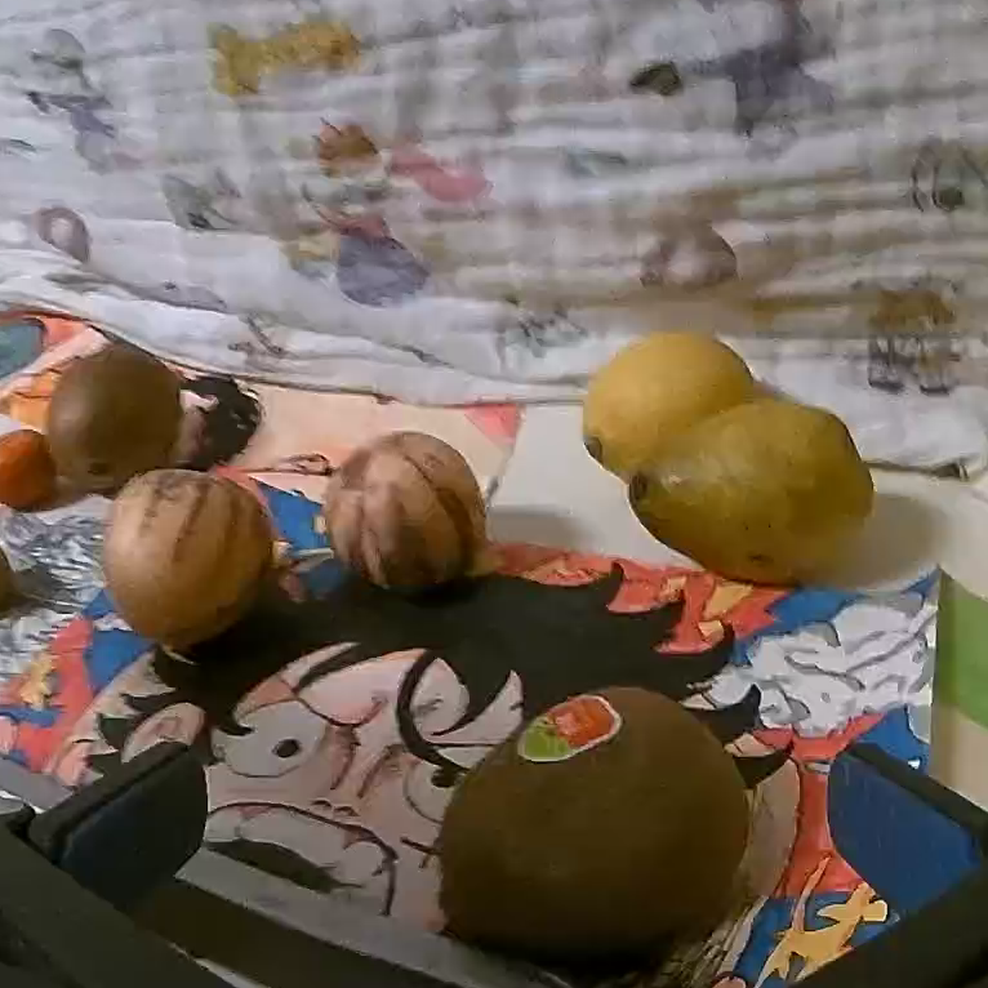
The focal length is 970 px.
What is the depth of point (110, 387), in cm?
35.5
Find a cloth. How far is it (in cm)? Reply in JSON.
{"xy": [430, 17], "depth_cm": 32.1}
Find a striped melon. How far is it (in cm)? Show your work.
Pixel: (401, 511)
Endpoints: (329, 538), (479, 488)
Span in pixels = sqrt((479 - 329)**2 + (538 - 488)**2) = 158 px
Real span ~ 4.8 cm
Distance from the camera = focal length * real span / span in pixels = 970 * 4.8 / 158 = 29.5 cm
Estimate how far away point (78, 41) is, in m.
0.37
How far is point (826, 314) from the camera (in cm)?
34.3
